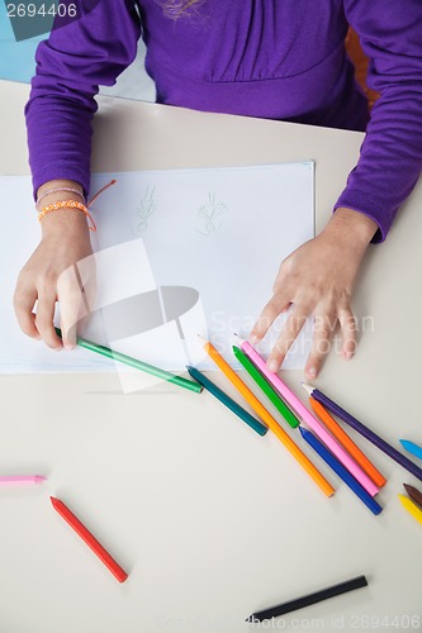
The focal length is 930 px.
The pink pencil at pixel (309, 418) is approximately 0.8 cm in width.
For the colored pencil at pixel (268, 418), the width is 0.8 cm.
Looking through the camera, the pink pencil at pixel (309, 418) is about 77.4 cm away.
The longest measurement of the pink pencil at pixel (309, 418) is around 17.2 cm.
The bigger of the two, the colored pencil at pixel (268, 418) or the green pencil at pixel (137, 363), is the colored pencil.
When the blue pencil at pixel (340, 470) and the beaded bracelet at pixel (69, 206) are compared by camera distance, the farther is the beaded bracelet.
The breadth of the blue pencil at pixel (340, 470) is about 0.7 cm.
